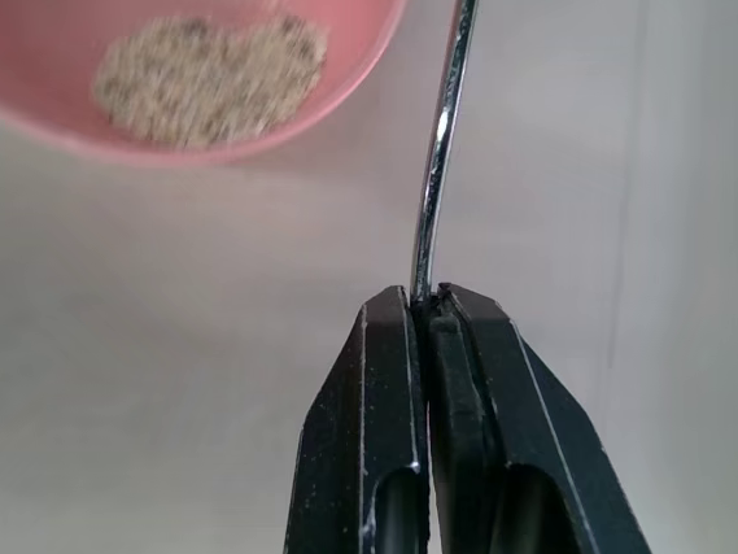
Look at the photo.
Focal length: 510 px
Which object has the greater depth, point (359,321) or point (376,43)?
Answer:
Between point (359,321) and point (376,43), the more distant from the lens is point (376,43).
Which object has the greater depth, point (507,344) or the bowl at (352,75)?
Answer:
Between point (507,344) and the bowl at (352,75), the more distant from the lens is the bowl at (352,75).
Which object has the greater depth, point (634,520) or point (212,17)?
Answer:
Between point (634,520) and point (212,17), the more distant from the lens is point (212,17).
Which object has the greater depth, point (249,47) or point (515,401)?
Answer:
Between point (249,47) and point (515,401), the more distant from the lens is point (249,47).
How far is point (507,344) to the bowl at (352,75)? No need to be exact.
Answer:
A straight line from point (507,344) to the bowl at (352,75) would be 10 centimeters long.
